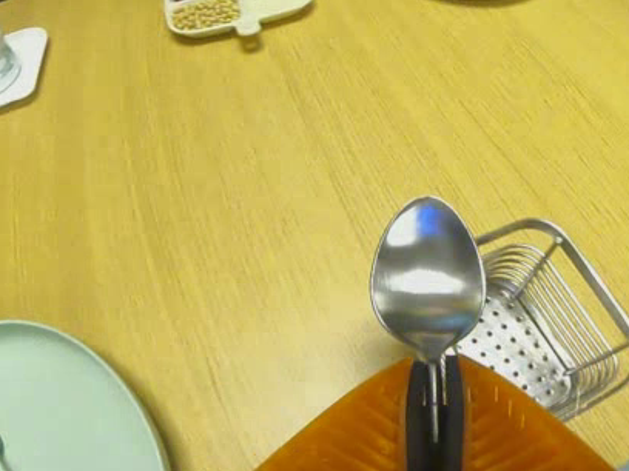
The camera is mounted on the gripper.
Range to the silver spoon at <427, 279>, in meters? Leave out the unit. 0.154
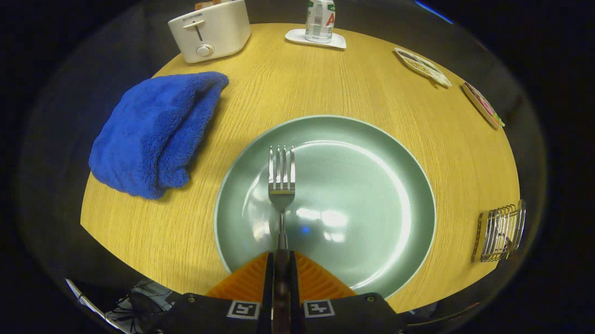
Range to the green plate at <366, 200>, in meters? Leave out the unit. 0.161
